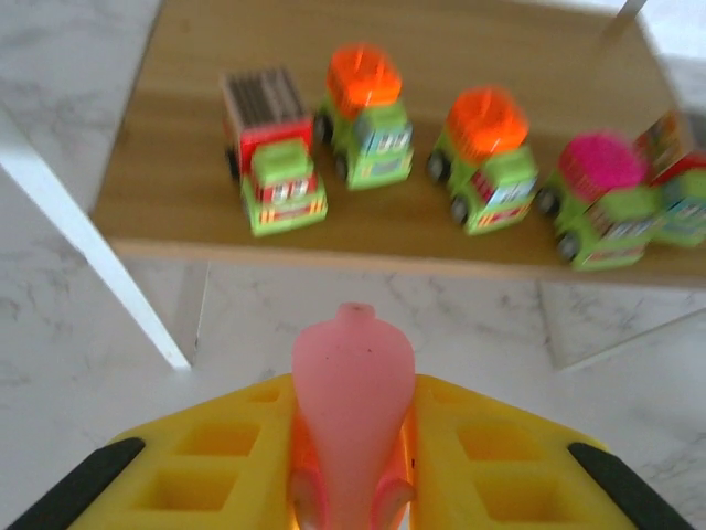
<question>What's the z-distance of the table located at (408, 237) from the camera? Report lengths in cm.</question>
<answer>17.6</answer>
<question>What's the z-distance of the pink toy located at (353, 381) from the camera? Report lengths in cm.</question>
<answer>8.3</answer>
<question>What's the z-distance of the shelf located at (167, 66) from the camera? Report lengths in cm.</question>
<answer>20.3</answer>
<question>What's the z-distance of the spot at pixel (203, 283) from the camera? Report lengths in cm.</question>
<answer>32.6</answer>
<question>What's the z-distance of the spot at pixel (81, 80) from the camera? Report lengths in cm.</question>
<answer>40.0</answer>
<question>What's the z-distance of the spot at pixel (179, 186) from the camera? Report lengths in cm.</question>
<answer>17.3</answer>
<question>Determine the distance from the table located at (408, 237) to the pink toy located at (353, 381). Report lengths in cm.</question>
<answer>10.2</answer>
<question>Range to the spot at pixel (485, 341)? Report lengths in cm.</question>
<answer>33.7</answer>
